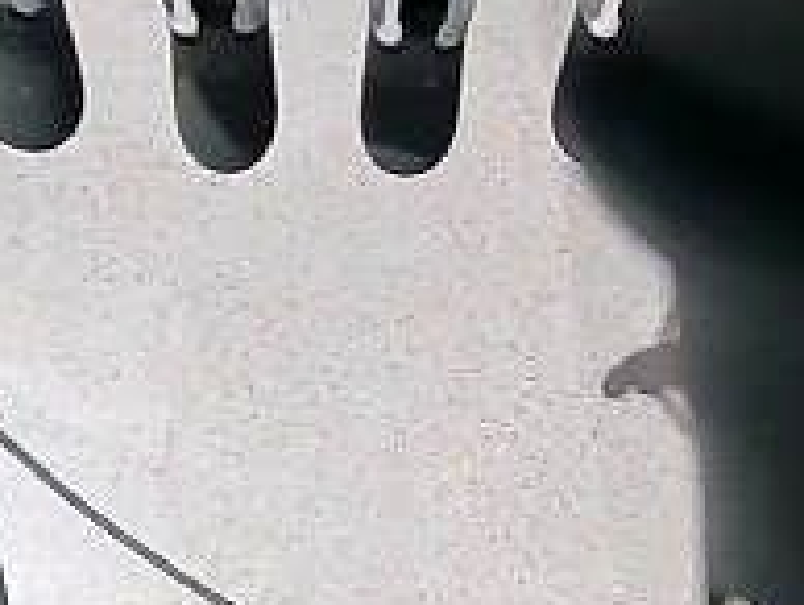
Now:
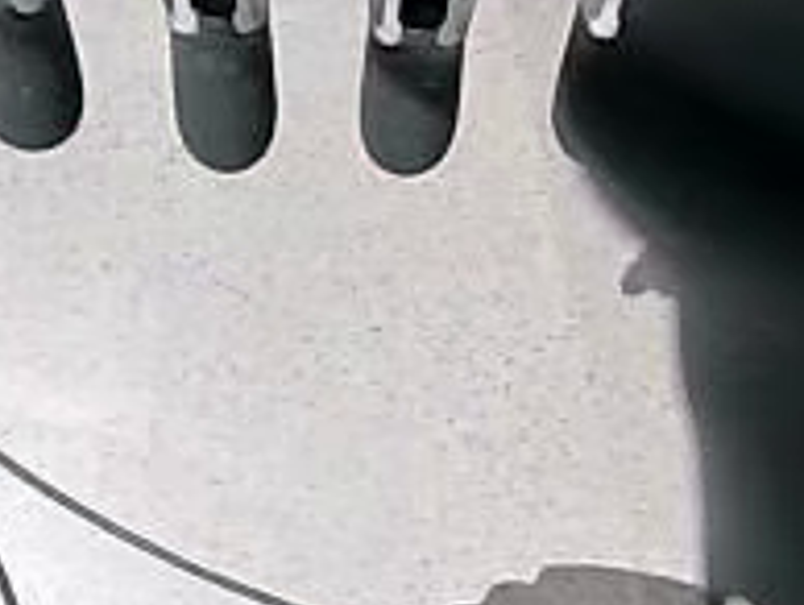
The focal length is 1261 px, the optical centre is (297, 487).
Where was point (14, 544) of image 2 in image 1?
[17, 538]
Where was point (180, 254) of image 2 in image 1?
[213, 275]
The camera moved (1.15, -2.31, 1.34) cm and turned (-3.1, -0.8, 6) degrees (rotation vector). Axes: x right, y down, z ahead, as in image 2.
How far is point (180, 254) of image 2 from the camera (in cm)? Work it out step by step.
In image 1: (213, 275)
Lens distortion: small
Corrected for the turn = (213, 275) rotated by (3.1, 0.8, -6) degrees = (204, 214)
Parallax in y = 214 - 254 = -40 px
Pixels from centre = 214 - 487 = -273 px
Depth = (focal length · move down - pixels from centre · move ahead) / parallax = (1261 · (-2.31) - (-273) · 1.34) / (-40) = (-2912.91 - (-365.82)) / (-40) = -2547.09 / (-40) = 63.7 cm
